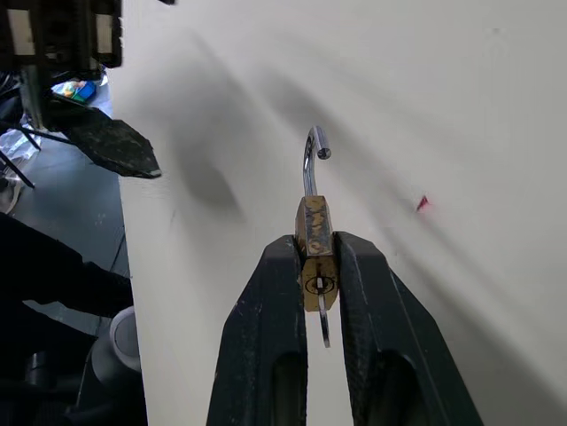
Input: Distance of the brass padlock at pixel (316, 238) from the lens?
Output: approx. 3.6 inches
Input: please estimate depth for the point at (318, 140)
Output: approx. 4.8 inches
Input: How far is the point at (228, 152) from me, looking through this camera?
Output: approx. 8.6 inches
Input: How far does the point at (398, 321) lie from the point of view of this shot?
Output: approx. 2.5 inches
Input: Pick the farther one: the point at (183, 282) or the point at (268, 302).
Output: the point at (183, 282)
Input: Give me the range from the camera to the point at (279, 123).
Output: approx. 8.1 inches
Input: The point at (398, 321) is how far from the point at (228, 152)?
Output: approx. 6.8 inches
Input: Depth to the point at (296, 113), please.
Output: approx. 8.0 inches
